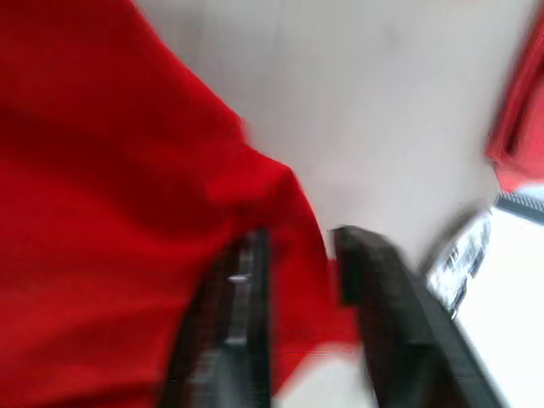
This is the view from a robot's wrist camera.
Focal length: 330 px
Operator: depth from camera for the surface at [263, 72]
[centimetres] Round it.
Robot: 8cm.
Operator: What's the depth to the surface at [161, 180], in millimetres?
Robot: 73mm.
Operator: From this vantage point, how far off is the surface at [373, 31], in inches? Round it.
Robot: 4in.
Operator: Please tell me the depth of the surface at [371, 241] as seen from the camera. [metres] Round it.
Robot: 0.08m.
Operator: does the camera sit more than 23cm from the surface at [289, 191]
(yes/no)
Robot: No.
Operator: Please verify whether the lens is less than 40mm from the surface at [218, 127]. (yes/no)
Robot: No.
